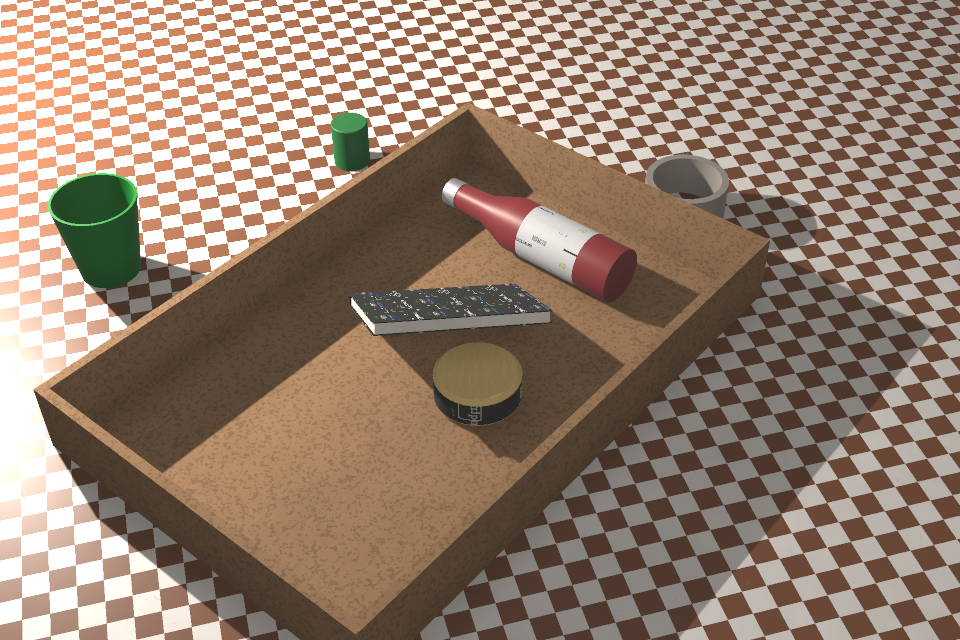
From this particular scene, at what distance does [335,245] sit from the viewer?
1373 mm

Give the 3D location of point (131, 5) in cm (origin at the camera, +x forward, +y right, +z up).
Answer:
(179.5, -49.4, 44.5)

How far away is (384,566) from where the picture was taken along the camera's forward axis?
1074 mm

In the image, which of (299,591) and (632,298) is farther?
(632,298)

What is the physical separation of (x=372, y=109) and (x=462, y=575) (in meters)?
0.74

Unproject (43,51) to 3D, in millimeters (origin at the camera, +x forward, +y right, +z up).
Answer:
(1705, -587, 361)

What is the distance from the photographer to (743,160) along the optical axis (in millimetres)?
1507

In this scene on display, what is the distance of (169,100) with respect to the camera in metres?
1.61

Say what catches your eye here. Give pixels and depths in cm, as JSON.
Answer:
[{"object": "cylinder", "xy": [350, 141], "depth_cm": 146.8}, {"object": "book", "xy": [447, 309], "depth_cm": 121.5}]

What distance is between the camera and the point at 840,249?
1.38 metres

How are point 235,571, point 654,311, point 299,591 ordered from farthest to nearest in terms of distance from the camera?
point 654,311
point 235,571
point 299,591

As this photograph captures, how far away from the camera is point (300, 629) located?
3.321ft

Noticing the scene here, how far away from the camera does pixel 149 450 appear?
117.3 cm

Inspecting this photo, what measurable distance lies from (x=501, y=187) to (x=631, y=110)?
0.23 m

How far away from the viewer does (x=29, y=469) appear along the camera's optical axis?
116.1 centimetres

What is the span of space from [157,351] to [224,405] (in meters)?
0.09

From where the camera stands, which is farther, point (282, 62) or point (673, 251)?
point (282, 62)

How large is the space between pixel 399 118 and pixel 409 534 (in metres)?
0.65
